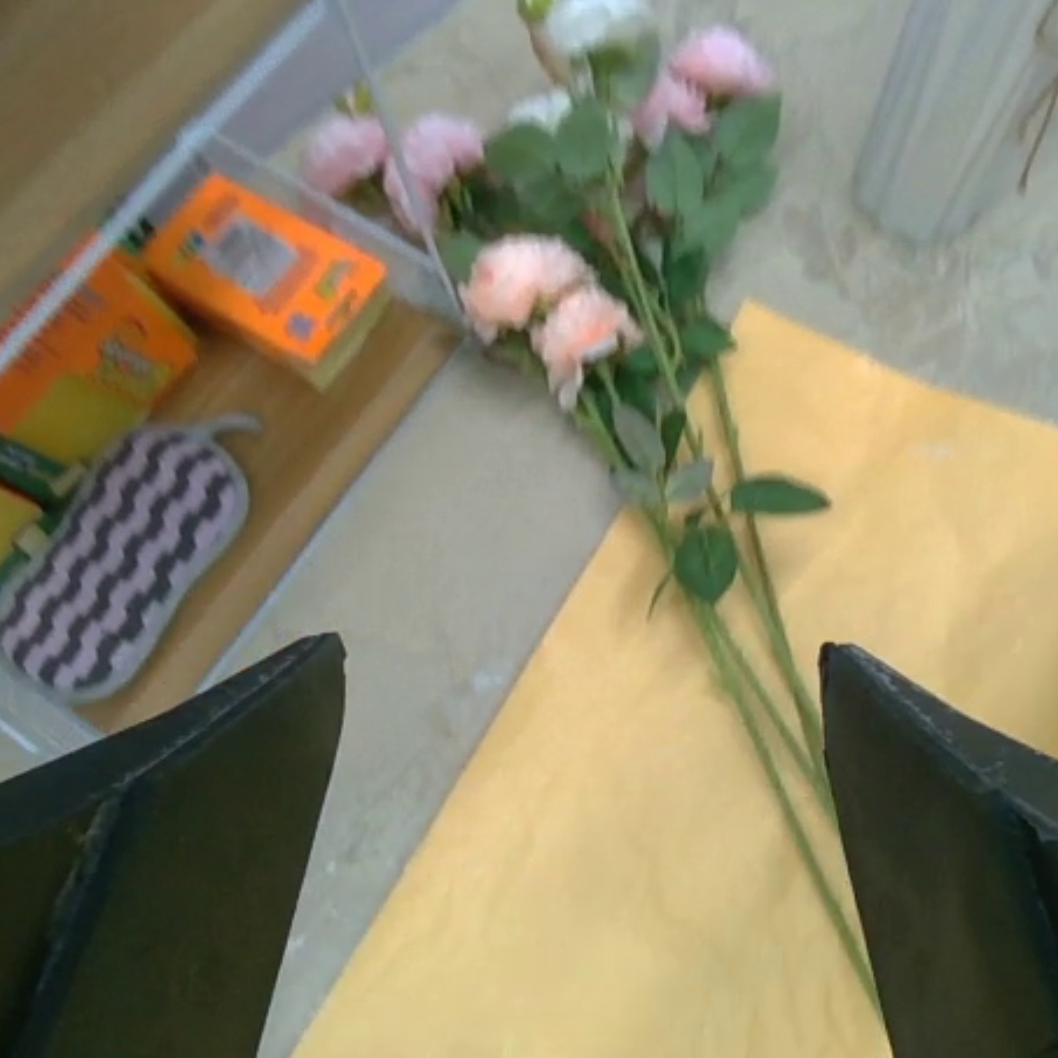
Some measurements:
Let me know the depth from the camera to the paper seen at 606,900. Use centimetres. about 44.8 cm
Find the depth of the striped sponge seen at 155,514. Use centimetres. about 48.5 cm
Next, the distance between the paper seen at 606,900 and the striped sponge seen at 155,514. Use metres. about 0.310 m
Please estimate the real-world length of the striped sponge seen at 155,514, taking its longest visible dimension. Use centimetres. about 16.6 cm
